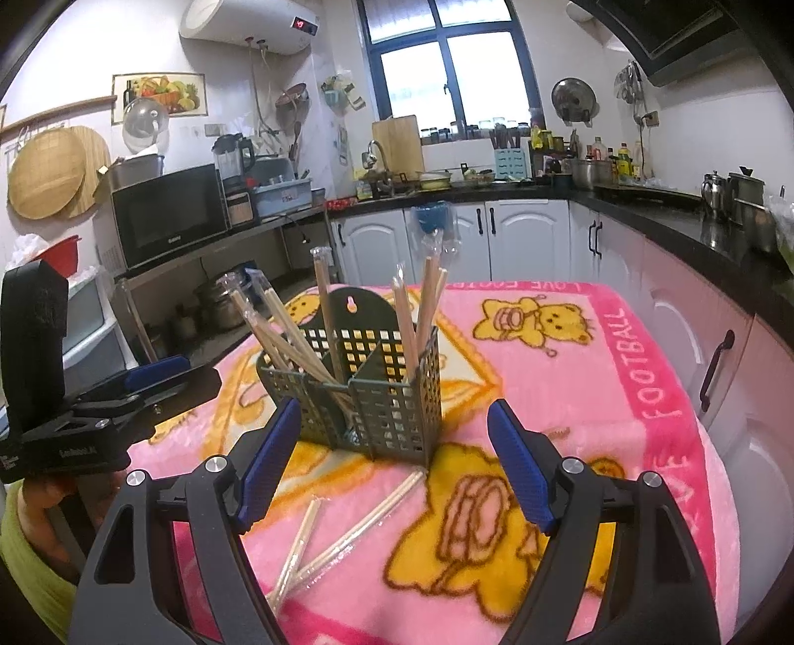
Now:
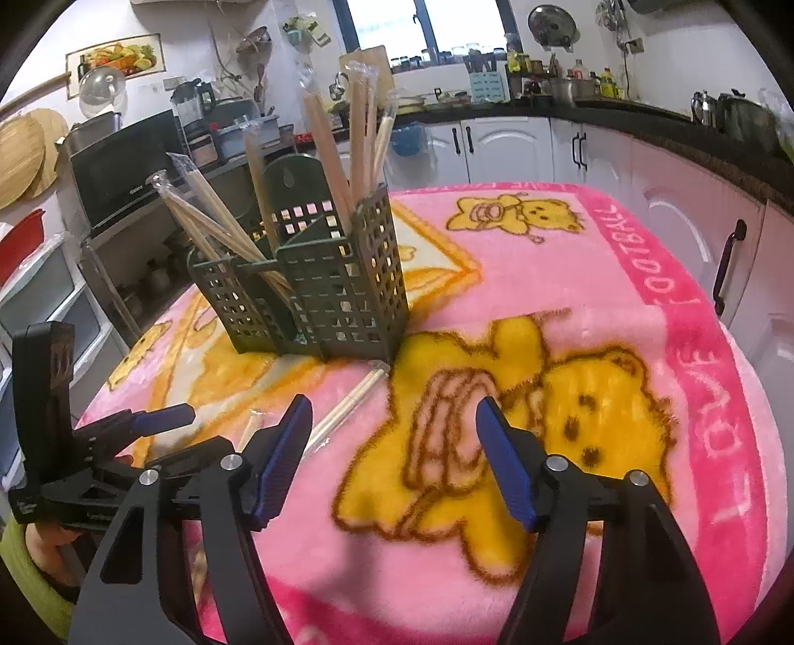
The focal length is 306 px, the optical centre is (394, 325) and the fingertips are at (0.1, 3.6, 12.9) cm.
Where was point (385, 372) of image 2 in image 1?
[424, 474]
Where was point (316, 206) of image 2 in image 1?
[374, 333]
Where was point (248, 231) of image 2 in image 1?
[313, 346]
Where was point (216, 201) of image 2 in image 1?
[288, 320]
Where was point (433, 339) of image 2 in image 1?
[462, 450]
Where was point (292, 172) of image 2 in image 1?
[355, 300]
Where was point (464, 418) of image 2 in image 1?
[482, 512]
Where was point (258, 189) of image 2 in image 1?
[324, 308]
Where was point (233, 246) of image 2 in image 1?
[304, 365]
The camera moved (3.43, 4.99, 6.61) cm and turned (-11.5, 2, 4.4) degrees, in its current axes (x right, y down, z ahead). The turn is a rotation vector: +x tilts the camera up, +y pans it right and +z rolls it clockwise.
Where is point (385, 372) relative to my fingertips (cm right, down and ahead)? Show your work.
Match in image 1: (424, 474)
Lens distortion: too large to triangulate
Depth ≈ 23.0 cm
Right of the camera = (x − centre x) × depth ÷ focal length = (385 − 394) × 23.0 ÷ 306 = -0.7 cm
Down from the camera = (y − centre y) × depth ÷ focal length = (372 − 325) × 23.0 ÷ 306 = 3.5 cm
Offset = (right, down, depth) − fingertips = (-0.7, 3.5, 23.0) − (0.1, 3.6, 12.9) = (-0.8, -0.1, 10.1) cm
Would closing now pinch that exact spot? no
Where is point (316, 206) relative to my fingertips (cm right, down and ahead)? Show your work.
Match in image 1: (374, 333)
Lens distortion: too large to triangulate
Depth ≈ 24.2 cm
Right of the camera ≈ -6.7 cm
Down from the camera ≈ -10.2 cm
Offset = (right, down, depth) − fingertips = (-6.7, -10.2, 24.2) − (0.1, 3.6, 12.9) = (-6.8, -13.8, 11.3) cm
Would closing now pinch that exact spot? no
